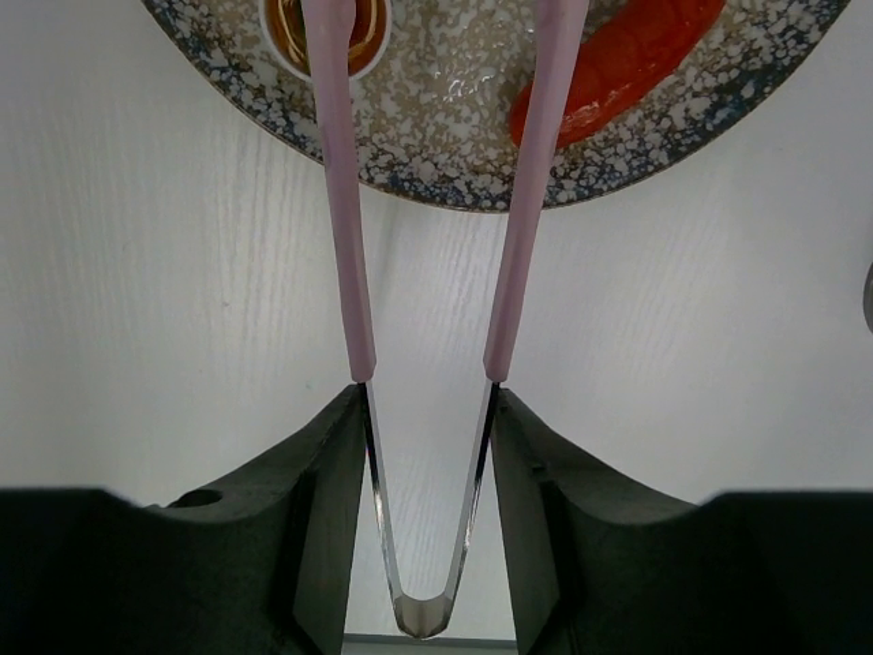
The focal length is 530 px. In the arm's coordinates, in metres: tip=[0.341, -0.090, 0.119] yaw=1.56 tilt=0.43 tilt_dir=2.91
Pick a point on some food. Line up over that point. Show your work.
Food: at (644, 44)
Spot straight below the gripper: (411, 274)
Error right in the picture ≈ 0.077 m
Error up in the picture ≈ 0.094 m
Picture right, in the arm's axes = (cos(yaw), sin(yaw)) = (cos(1.56), sin(1.56)) = (0.011, 1.000)
Picture up, in the arm's axes = (-sin(yaw), cos(yaw)) = (-1.000, 0.011)
Move = error right × picture right + error up × picture up = 0.077 × (0.011, 1.000) + 0.094 × (-1.000, 0.011) = (-0.093, 0.078) m
Target = tip + move = (0.341, -0.090) + (-0.093, 0.078) = (0.248, -0.012) m
Length of the move = √((-0.093)² + 0.078²) = 0.121 m
Lined up already (within 0.02 m)? 0.121 ≥ 0.02, so no
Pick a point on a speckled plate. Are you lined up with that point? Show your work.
Speckled plate: at (431, 108)
Spot straight below the gripper: (411, 274)
Error right in the picture ≈ 0.007 m
Error up in the picture ≈ 0.071 m
Picture right, in the arm's axes = (cos(yaw), sin(yaw)) = (cos(1.56), sin(1.56)) = (0.011, 1.000)
Picture up, in the arm's axes = (-sin(yaw), cos(yaw)) = (-1.000, 0.011)
Move = error right × picture right + error up × picture up = 0.007 × (0.011, 1.000) + 0.071 × (-1.000, 0.011) = (-0.071, 0.008) m
Target = tip + move = (0.341, -0.090) + (-0.071, 0.008) = (0.270, -0.082) m
Length of the move = √((-0.071)² + 0.008²) = 0.071 m
Lined up (within 0.02 m)? 0.071 ≥ 0.02, so no
